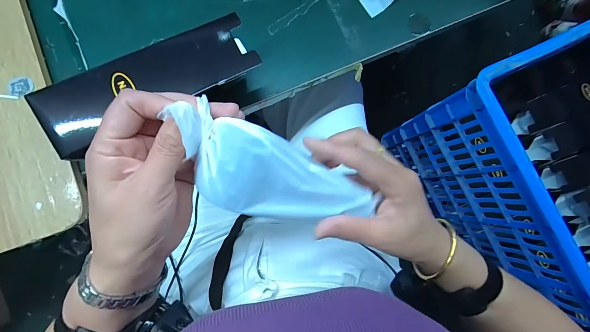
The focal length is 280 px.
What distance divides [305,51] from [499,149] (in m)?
0.30

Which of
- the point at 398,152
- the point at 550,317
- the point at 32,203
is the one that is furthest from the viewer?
the point at 398,152

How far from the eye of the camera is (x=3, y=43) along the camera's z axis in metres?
0.33

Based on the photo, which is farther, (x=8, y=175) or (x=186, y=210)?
(x=8, y=175)

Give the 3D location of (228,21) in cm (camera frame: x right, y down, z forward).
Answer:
(-6.8, -14.7, 28.7)

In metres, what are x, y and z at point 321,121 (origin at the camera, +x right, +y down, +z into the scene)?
(0.045, -0.075, 0.476)

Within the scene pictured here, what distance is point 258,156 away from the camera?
0.659ft

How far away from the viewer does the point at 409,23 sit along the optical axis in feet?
1.21

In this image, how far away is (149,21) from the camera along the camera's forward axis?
361 millimetres

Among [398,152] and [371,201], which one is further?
[398,152]

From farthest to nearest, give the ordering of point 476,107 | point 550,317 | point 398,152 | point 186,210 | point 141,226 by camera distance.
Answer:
point 398,152, point 476,107, point 550,317, point 186,210, point 141,226

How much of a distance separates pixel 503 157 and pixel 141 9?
524mm

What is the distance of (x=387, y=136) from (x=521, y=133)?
11.24 inches

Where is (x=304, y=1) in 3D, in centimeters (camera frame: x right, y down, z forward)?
(1.3, -21.1, 36.2)

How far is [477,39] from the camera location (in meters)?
1.11

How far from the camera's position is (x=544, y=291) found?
44.6 centimetres

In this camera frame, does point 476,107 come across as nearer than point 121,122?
No

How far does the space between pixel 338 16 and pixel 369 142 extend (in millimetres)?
205

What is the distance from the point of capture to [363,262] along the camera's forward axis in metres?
0.38

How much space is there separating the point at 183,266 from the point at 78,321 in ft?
0.67

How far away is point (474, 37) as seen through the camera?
109.5 centimetres

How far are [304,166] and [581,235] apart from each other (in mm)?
744

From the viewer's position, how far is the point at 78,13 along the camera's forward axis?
13.67 inches
